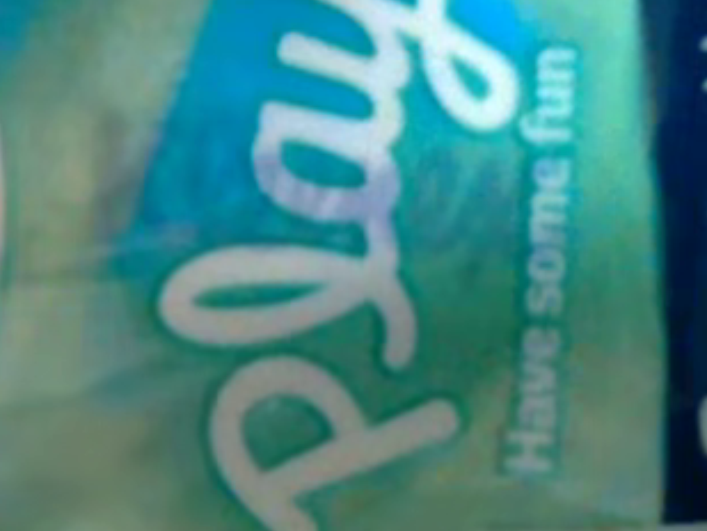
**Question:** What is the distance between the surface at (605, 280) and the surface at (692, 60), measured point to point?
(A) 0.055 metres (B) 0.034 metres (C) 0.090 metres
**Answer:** (B)

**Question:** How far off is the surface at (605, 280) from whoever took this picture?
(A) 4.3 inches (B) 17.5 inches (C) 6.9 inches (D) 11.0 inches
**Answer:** (A)

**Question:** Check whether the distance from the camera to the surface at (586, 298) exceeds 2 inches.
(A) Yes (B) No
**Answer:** (A)

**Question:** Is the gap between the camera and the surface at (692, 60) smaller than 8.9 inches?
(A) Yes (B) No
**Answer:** (A)

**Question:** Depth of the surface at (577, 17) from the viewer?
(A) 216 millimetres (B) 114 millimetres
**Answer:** (B)

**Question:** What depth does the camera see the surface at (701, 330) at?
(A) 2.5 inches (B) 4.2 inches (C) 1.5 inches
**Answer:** (B)

